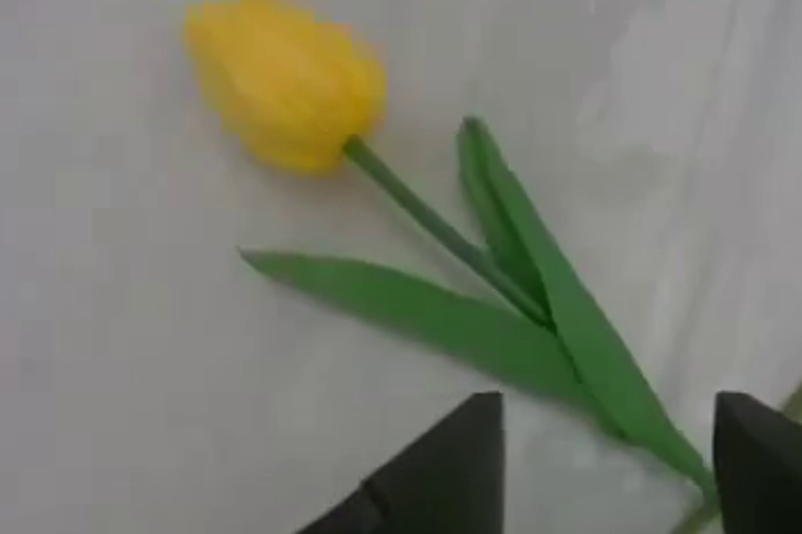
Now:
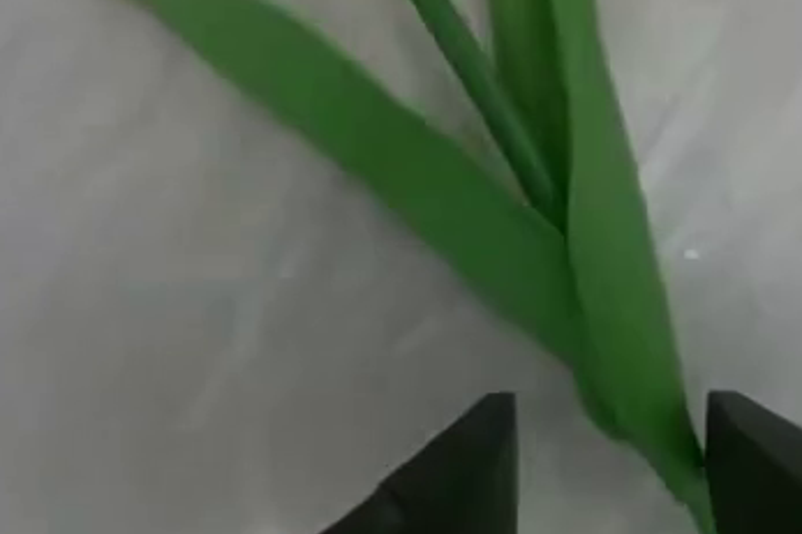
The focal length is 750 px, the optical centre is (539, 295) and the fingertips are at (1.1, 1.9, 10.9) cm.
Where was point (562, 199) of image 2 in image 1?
[549, 315]
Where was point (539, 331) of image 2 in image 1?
[565, 398]
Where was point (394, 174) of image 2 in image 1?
[440, 330]
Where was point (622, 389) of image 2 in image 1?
[623, 415]
